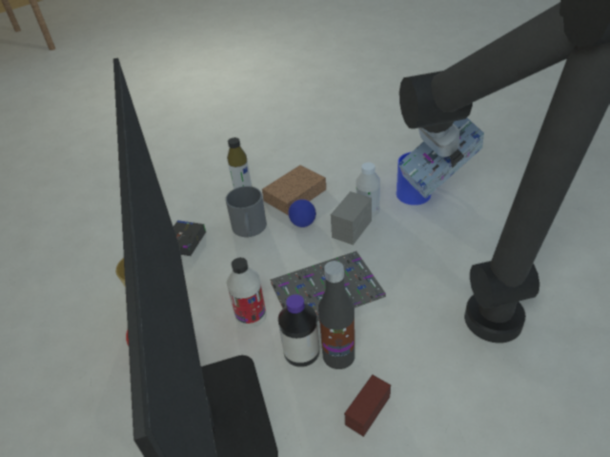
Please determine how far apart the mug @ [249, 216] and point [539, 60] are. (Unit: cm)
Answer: ~71.7 cm.
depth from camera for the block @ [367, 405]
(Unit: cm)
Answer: ~82.8 cm.
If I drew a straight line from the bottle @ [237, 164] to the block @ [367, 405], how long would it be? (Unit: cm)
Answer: ~67.9 cm.
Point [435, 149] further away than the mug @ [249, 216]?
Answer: No.
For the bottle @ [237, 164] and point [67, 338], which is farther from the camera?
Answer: The bottle @ [237, 164].
